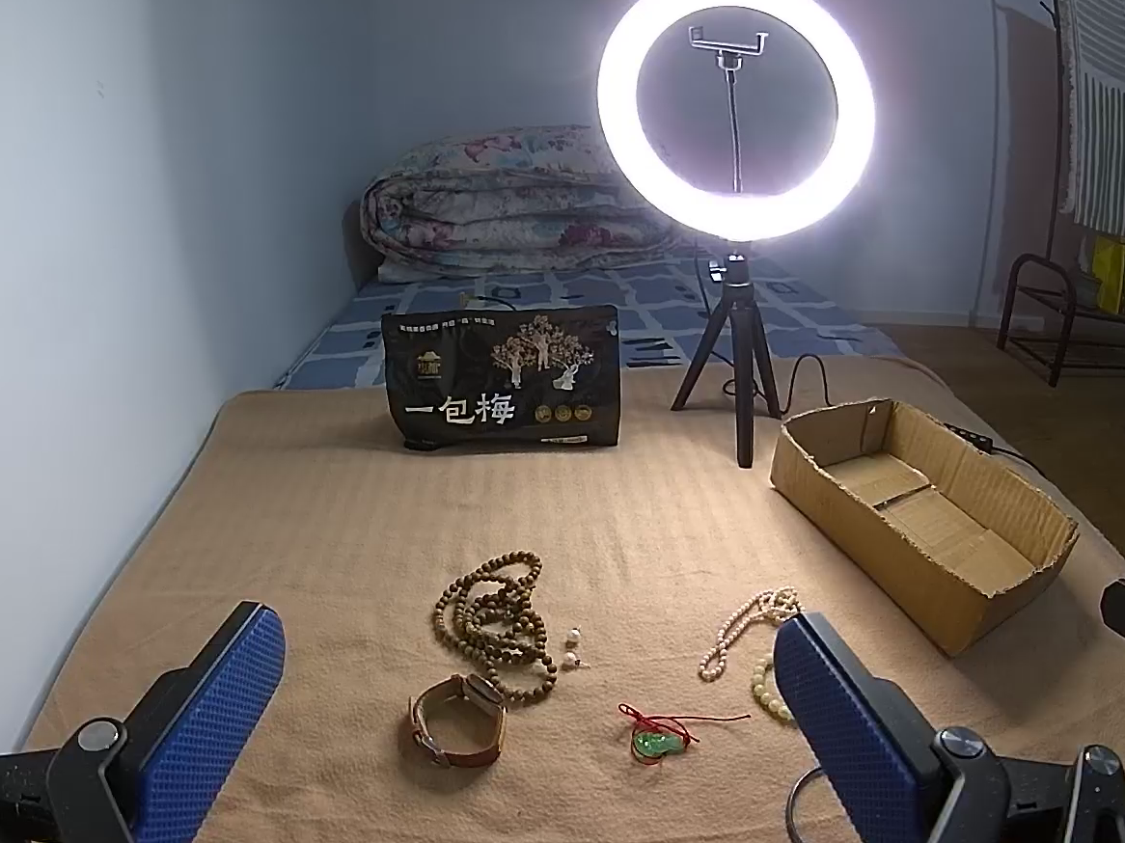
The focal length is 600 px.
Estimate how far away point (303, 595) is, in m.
0.43
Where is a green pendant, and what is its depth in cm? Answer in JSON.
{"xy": [652, 746], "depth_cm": 30.7}
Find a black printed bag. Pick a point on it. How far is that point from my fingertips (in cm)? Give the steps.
Where the fingertips would meet: pixel (522, 597), depth ≈ 13.1 cm
Black printed bag: pixel (534, 375), depth ≈ 58.6 cm
Ahead = object depth − fingertip depth = 58.6 − 13.1 = 45.5 cm
Right of the fingertips ≈ 1.1 cm
Down from the fingertips ≈ -10.1 cm
Distance = √(ahead² + right² + down²) = √(45.5² + 1.1² + (-10.1)²) = 46.6 cm
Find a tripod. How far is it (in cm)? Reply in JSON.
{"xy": [738, 302], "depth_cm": 55.2}
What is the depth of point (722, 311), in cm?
57.2
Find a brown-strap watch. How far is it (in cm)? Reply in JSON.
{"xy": [470, 689], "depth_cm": 34.2}
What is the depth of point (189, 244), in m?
0.62
